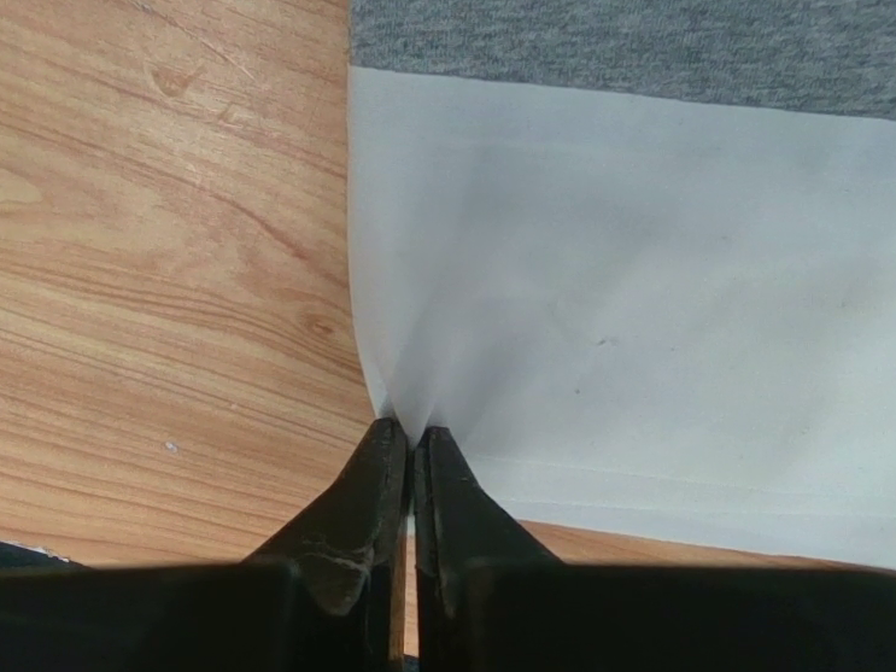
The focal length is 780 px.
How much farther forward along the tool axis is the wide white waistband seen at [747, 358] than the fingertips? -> Around 8 mm
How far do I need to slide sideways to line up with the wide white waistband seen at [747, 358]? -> Right 60 mm
